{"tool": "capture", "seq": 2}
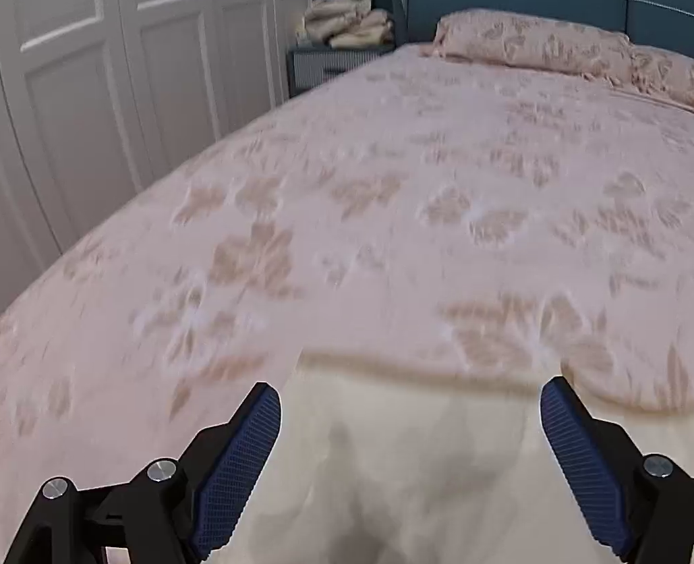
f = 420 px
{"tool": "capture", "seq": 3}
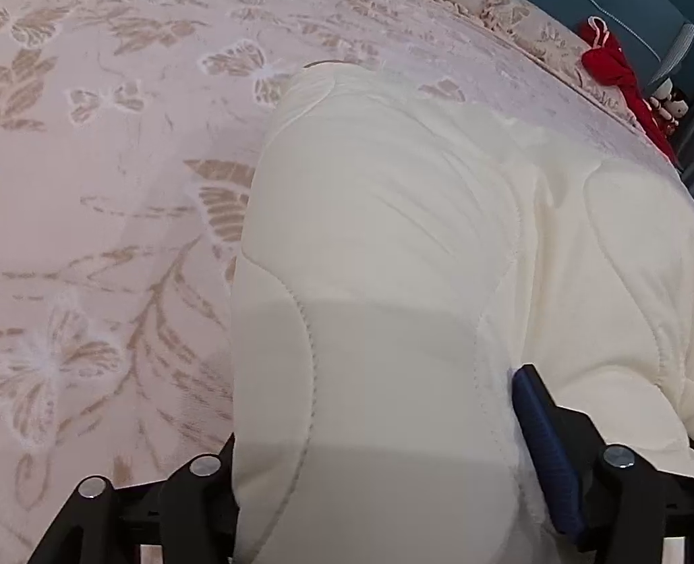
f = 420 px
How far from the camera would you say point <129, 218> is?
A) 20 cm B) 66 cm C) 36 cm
A

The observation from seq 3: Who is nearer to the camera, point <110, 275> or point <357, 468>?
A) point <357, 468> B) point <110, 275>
A

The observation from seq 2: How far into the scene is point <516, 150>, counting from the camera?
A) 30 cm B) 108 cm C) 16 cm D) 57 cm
D

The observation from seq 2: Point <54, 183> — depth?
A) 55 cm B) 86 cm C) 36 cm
B

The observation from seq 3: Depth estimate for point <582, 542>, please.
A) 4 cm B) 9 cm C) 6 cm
C

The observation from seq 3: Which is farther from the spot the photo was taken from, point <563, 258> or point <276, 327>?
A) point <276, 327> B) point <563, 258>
B

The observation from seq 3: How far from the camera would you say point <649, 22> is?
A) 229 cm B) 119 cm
B

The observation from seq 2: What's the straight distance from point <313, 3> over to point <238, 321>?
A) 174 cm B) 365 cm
A

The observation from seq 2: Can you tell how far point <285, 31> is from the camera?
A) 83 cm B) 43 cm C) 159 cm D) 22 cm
C

